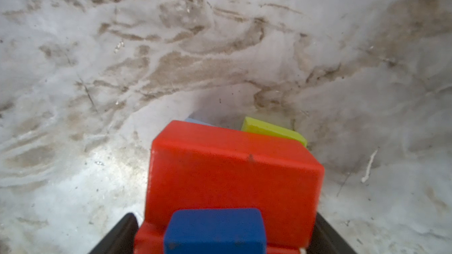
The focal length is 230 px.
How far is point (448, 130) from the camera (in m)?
0.117
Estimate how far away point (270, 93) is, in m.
0.118
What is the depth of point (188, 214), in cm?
7.5
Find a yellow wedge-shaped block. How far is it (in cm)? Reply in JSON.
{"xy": [254, 126], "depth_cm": 11.2}
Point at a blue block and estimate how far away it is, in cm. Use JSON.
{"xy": [214, 240], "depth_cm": 6.3}
